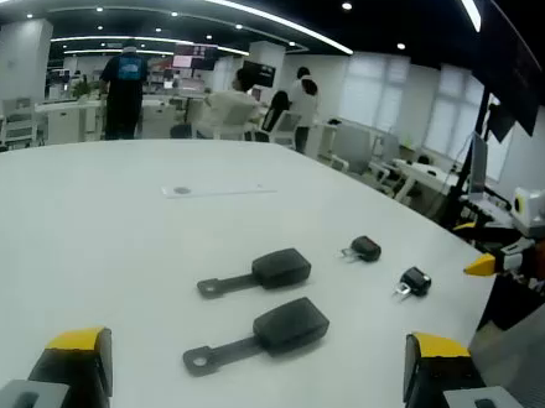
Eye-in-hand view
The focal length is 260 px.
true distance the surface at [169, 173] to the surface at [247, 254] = 39 cm
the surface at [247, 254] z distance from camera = 41 cm
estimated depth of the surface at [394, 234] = 60 cm
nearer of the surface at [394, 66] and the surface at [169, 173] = the surface at [169, 173]
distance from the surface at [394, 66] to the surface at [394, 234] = 576 cm
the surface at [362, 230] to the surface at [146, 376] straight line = 53 cm
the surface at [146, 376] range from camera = 18 cm
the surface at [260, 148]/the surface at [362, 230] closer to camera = the surface at [362, 230]
